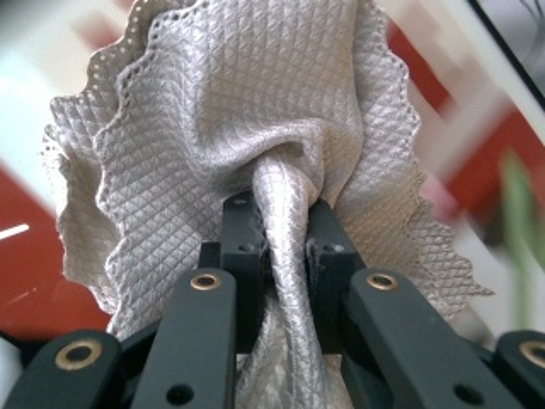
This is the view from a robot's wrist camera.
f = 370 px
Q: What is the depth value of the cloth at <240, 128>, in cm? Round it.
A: Depth: 9 centimetres.
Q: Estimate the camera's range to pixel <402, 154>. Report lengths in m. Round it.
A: Depth: 0.10 metres.
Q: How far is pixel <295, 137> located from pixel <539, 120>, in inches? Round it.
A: Best guess: 5 inches.
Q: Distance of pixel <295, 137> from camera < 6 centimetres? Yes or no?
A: no
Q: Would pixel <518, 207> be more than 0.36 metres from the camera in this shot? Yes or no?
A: no
